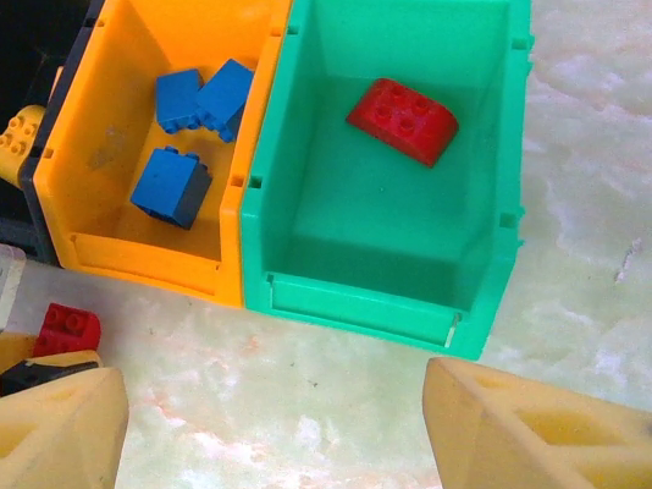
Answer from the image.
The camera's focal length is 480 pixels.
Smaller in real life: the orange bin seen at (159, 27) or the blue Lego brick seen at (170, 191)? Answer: The blue Lego brick
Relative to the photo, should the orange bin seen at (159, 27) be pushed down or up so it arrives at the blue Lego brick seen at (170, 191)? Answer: Down
